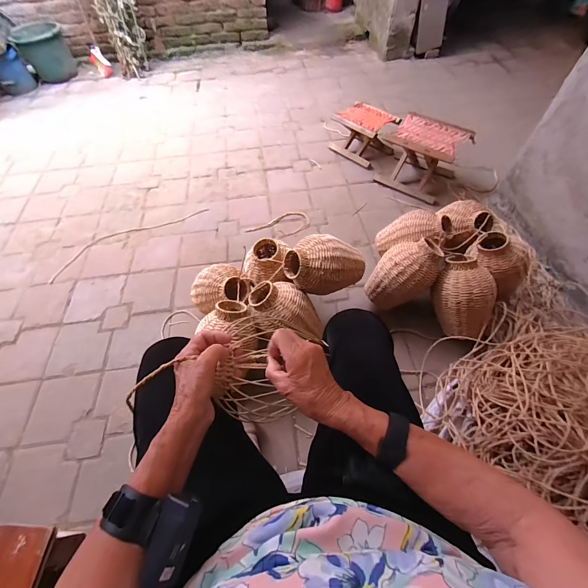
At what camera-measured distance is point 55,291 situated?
3.731 ft

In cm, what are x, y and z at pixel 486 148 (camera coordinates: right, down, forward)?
(120.1, -90.8, 179.2)

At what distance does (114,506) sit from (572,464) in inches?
35.29

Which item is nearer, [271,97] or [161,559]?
[161,559]

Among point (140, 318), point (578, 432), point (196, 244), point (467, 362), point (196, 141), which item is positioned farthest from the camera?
point (196, 141)

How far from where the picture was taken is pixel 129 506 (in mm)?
274

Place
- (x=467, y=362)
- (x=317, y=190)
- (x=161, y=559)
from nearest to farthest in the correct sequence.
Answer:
(x=161, y=559) < (x=467, y=362) < (x=317, y=190)

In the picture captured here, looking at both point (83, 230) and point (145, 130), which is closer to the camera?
point (83, 230)

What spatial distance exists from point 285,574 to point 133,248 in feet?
4.323

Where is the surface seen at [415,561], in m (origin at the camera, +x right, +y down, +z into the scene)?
(0.102, 0.224, 0.240)

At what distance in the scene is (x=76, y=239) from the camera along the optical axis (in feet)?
4.287

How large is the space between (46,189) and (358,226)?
5.445 feet

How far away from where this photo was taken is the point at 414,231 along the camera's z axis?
0.984 meters

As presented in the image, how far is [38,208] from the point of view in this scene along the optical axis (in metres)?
1.444

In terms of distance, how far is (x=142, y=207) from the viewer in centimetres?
142.4

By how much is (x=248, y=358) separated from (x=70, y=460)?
791 mm

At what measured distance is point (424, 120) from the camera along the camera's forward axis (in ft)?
4.563

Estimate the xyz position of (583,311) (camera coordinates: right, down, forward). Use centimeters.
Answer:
(106.6, 6.3, 105.6)

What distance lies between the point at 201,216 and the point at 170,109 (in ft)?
3.978

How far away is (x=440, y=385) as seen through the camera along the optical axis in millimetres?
888

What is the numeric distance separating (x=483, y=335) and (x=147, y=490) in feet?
3.348

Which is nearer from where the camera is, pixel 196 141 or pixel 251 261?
pixel 251 261

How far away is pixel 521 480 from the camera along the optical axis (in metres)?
0.653
